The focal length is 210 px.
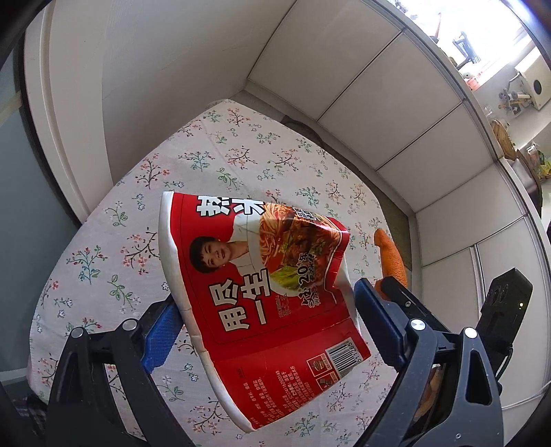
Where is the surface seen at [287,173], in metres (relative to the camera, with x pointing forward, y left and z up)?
(0.374, -0.021, 0.092)

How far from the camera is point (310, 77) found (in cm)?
74.9

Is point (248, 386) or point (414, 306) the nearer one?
point (248, 386)

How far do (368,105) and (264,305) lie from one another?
0.960m

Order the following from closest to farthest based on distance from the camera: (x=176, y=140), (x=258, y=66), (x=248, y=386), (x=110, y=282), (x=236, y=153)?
(x=248, y=386) → (x=110, y=282) → (x=176, y=140) → (x=236, y=153) → (x=258, y=66)

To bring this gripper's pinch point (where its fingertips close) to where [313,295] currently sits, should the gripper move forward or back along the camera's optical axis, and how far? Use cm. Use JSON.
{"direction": "back", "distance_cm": 2.8}

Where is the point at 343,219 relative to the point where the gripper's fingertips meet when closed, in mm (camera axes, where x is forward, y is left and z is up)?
(268, -132, 46)

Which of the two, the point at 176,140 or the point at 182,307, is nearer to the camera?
the point at 182,307

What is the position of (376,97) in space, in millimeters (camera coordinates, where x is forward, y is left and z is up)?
(714, -430, 544)

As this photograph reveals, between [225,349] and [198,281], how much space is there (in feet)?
0.119

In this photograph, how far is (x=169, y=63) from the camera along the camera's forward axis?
307 mm

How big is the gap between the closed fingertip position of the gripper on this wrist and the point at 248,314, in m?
0.041

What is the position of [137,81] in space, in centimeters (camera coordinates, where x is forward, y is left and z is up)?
(26.5, 25.8, 27.0)

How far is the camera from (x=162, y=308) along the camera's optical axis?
81 millimetres

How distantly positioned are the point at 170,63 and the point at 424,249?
1.271m

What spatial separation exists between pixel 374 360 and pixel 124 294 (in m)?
0.412

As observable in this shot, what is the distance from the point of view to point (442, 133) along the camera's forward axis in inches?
27.13

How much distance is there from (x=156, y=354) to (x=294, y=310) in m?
0.068

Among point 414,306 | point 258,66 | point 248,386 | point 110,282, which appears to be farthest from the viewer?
point 258,66

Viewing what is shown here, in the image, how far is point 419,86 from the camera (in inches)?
22.98

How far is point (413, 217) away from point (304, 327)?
1.334 meters

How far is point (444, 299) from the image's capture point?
2.174 ft

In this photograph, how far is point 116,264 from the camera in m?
0.191

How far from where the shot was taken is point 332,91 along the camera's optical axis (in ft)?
2.529

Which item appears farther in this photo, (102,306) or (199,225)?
(102,306)

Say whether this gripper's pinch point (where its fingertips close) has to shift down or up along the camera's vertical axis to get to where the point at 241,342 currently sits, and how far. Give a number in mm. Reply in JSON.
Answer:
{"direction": "down", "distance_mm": 21}

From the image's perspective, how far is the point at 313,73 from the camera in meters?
0.729
